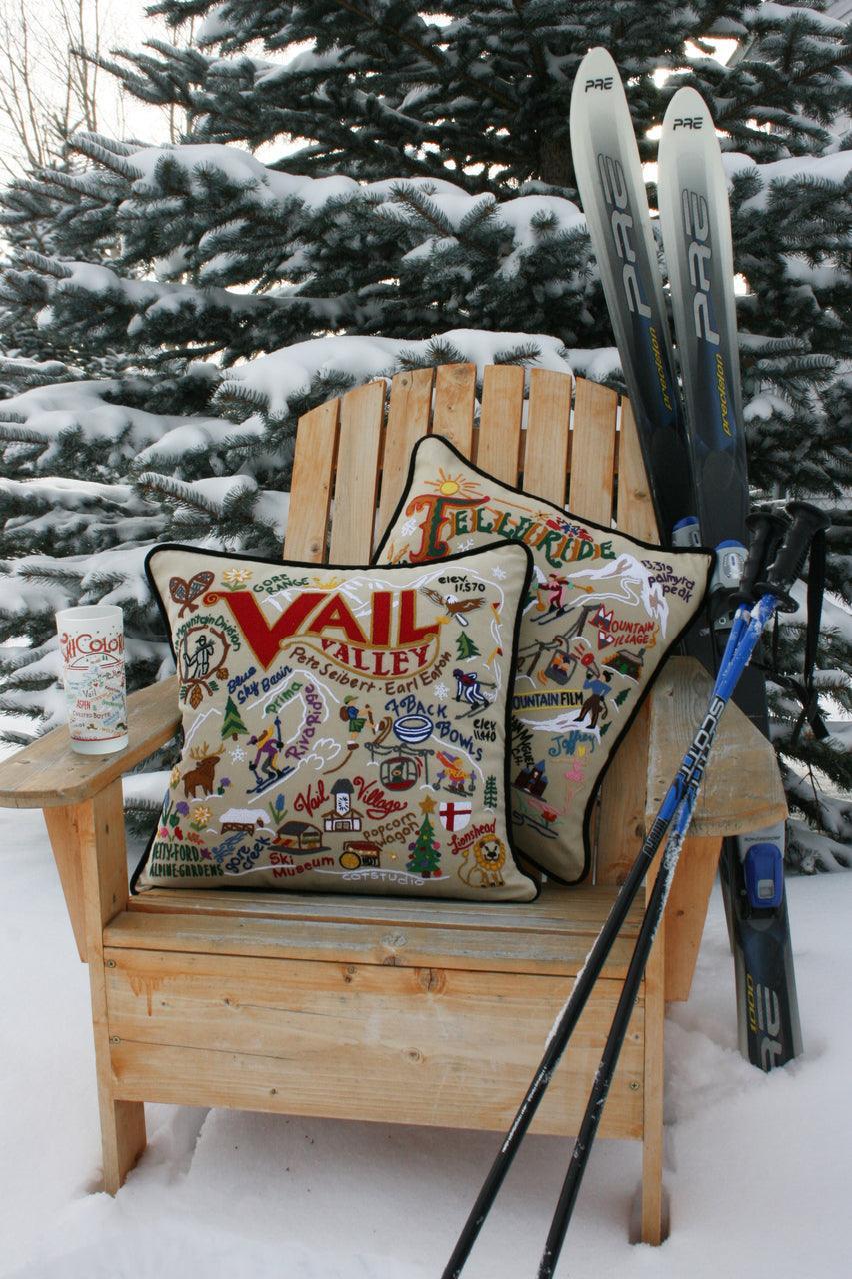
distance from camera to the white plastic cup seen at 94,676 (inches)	64.0
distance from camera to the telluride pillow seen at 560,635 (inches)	72.5
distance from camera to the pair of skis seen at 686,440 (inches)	90.8
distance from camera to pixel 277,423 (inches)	100.1
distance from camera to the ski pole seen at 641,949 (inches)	54.3
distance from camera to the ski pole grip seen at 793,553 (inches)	60.3
